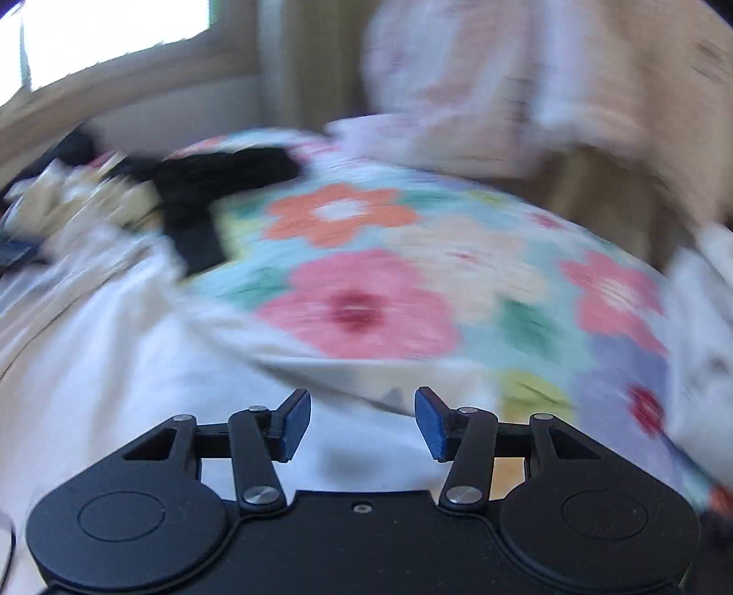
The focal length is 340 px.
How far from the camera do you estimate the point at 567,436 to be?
0.07 meters

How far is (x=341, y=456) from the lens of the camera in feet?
0.58

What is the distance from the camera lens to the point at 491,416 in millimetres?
89

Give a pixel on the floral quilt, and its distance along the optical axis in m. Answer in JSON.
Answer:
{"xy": [413, 257], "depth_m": 0.325}

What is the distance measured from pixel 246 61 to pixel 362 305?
1128mm

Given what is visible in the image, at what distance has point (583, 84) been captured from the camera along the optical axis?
350 millimetres

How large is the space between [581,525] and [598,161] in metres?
0.55

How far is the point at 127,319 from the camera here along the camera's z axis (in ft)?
0.83

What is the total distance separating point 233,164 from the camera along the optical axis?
1.415 feet

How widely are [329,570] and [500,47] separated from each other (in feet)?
2.09

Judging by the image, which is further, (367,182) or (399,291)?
(367,182)

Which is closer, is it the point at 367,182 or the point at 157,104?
the point at 367,182

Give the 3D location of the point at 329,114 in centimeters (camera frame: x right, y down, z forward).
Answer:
(-11.8, -59.5, 99.5)

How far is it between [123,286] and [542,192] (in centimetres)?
59.5

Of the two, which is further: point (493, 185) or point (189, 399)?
point (493, 185)

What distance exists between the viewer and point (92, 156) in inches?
21.80

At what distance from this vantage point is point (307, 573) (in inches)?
1.42

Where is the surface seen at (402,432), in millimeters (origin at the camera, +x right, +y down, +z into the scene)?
(22, 79, 190)
